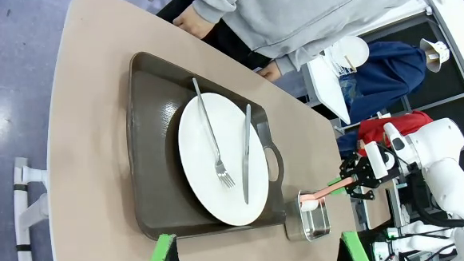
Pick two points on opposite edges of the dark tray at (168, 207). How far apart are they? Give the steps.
True span ≈ 27.8 cm
Opposite edges: (197, 76), (213, 233)
Span in pixels = √((213 - 197)² + (233 - 76)²) = 158 px
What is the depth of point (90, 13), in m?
0.364
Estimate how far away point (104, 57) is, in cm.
37.5
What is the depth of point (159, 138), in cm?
43.2
